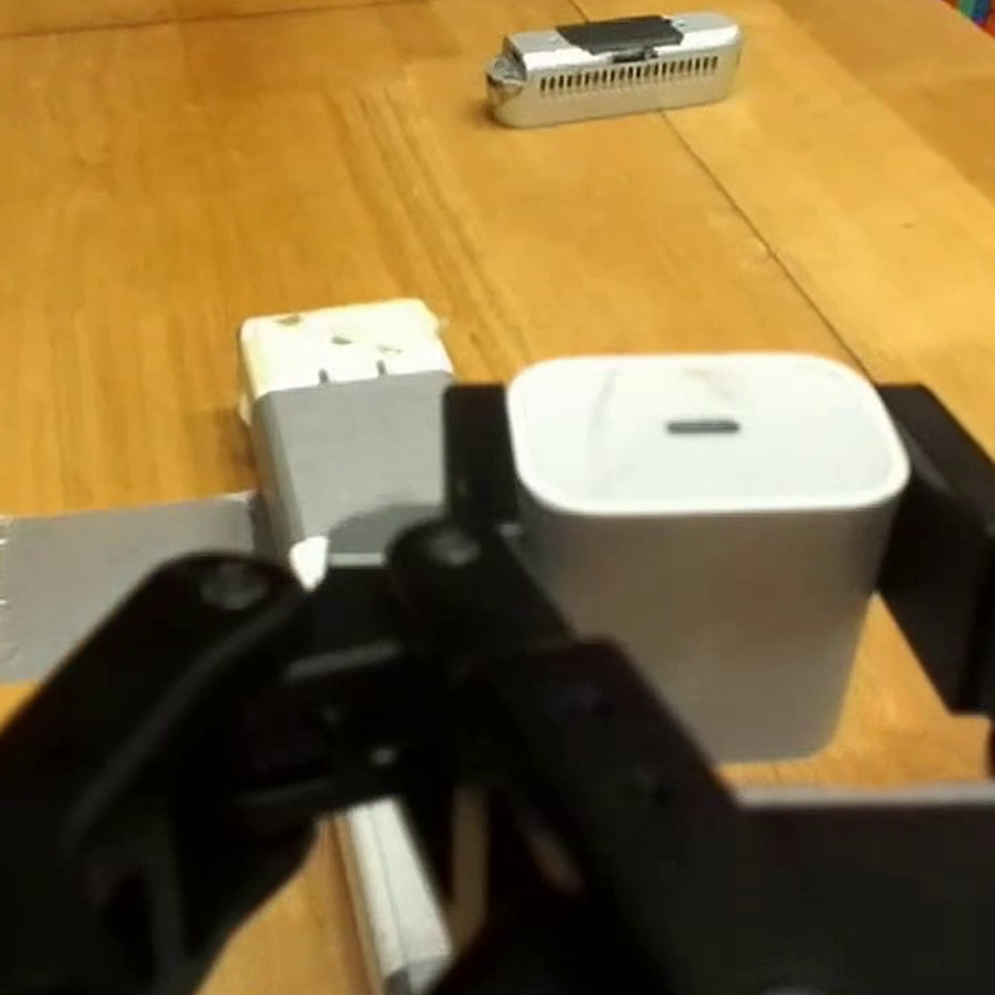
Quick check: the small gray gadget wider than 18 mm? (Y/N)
Y
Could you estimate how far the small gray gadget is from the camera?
~446 mm
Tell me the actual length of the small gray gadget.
~87 mm
